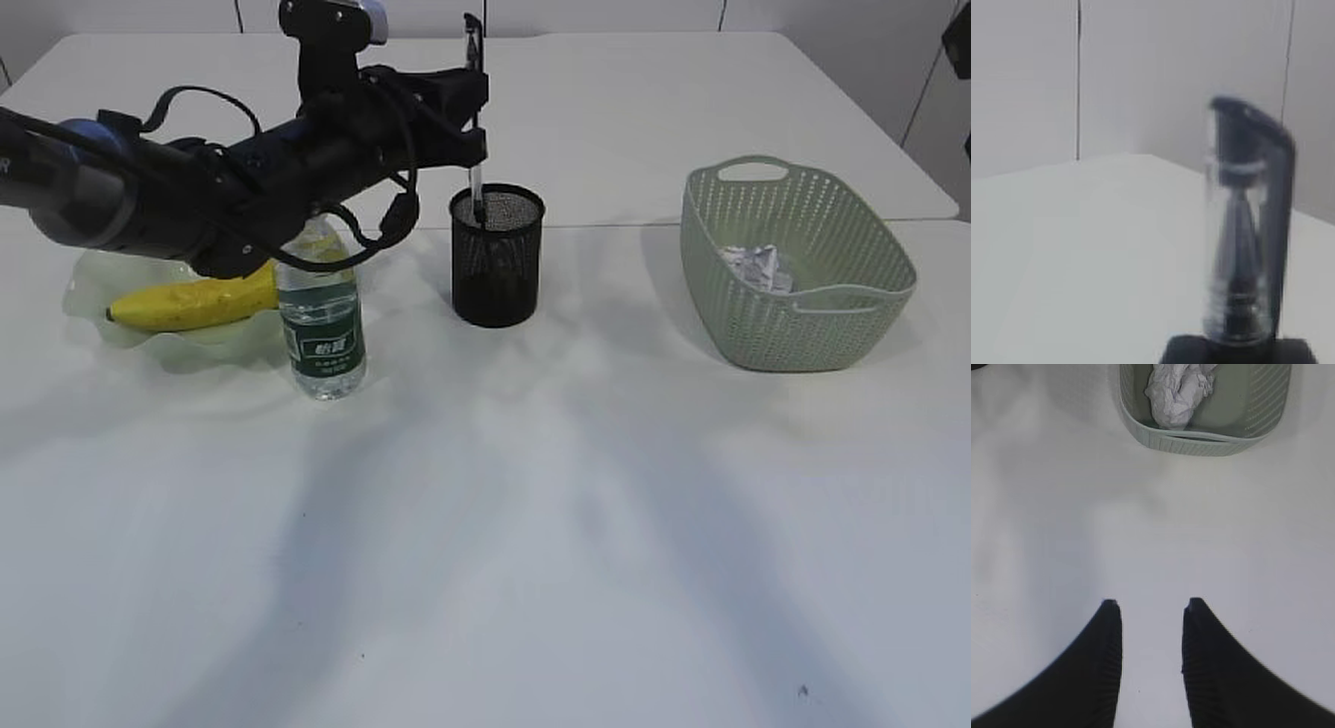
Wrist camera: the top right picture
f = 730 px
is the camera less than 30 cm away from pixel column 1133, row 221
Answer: No.
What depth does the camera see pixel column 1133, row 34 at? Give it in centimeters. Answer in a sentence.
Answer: The estimated depth of pixel column 1133, row 34 from the camera is 93.7 cm.
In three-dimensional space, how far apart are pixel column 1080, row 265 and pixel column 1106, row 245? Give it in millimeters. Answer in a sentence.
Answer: Between pixel column 1080, row 265 and pixel column 1106, row 245, the distance is 49 mm.
